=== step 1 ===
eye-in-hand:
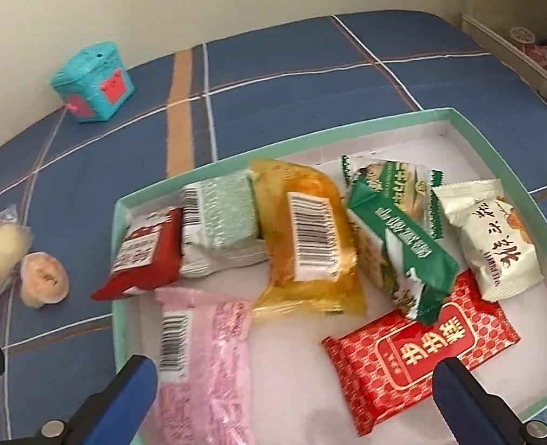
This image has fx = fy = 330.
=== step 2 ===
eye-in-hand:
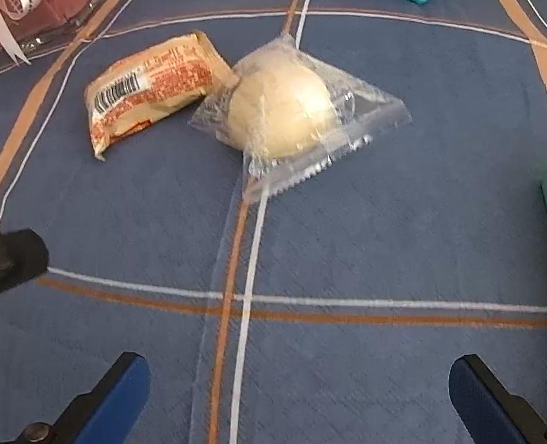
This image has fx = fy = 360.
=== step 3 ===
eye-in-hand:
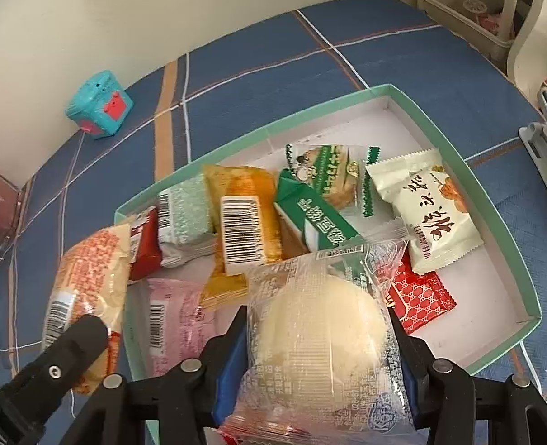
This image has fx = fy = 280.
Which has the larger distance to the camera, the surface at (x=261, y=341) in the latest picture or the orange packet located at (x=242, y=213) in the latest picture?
The orange packet located at (x=242, y=213) in the latest picture.
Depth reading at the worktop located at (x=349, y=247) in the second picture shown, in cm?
16.7 cm.
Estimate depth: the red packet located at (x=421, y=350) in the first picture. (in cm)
16.0 cm.
